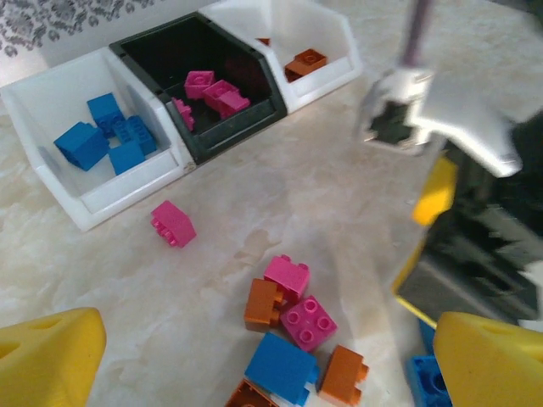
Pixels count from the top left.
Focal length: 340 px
> After rotating the image 360 degrees, is the orange-brown brick at (345,370) on the right or left of the orange brick at (243,390)?
Right.
> When the orange-brown brick at (345,370) is pulled away from the orange brick at (243,390), which side of the orange-brown brick at (345,370) goes first, right or left?
Right.
